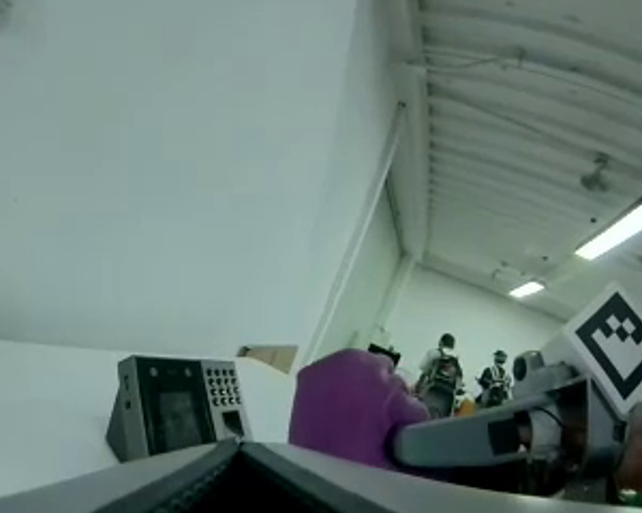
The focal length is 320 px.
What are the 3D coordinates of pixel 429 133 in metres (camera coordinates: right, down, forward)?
(0.947, -1.051, 2.791)

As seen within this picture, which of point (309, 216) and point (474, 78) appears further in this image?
point (474, 78)

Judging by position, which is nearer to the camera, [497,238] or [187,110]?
[187,110]

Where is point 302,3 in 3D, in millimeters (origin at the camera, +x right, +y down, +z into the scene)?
(-15, -787, 895)

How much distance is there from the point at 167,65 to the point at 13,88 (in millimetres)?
302

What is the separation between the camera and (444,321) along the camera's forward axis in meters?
4.568

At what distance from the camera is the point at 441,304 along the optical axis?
4.672m

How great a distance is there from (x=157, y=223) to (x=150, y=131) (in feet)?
0.636

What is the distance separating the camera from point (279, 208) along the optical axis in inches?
43.94

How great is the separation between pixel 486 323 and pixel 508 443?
4954mm

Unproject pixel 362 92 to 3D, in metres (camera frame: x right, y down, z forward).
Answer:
(0.225, -0.793, 1.550)

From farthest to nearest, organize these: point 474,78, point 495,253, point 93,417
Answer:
1. point 495,253
2. point 474,78
3. point 93,417

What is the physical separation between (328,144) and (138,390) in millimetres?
1268

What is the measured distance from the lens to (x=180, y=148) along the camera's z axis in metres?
0.640

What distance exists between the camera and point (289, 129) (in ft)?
3.411

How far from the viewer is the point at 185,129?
0.633m

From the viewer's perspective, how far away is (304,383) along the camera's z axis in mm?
221

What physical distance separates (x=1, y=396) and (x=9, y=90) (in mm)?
419

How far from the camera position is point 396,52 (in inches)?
70.14

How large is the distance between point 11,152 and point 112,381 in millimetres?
379

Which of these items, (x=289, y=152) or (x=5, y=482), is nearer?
(x=5, y=482)

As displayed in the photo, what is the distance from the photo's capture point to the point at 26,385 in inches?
10.08

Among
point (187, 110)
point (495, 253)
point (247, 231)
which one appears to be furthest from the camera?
point (495, 253)
